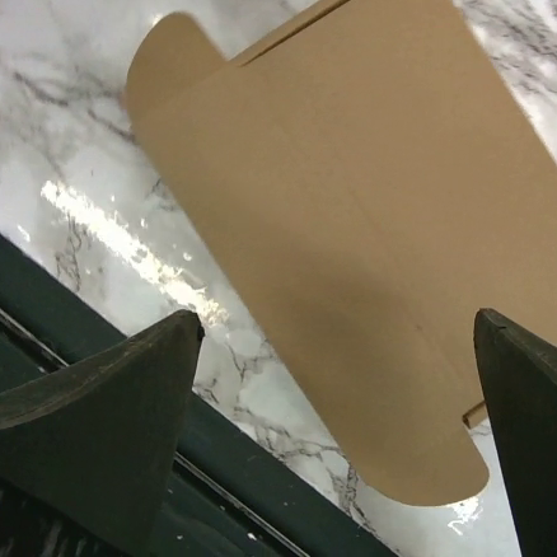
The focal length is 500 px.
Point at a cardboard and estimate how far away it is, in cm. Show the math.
Pixel: (355, 165)
Edges: (246, 304), (526, 120)
Size in pixels = sqrt((526 - 246)**2 + (304 - 120)**2) = 335 px
Actual size ~ 13.8 cm
Distance = focal length * actual size / size in pixels = 500 * 13.8 / 335 = 20.6 cm
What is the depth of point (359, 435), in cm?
20.4
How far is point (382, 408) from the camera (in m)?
0.205
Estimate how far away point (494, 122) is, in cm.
20.7
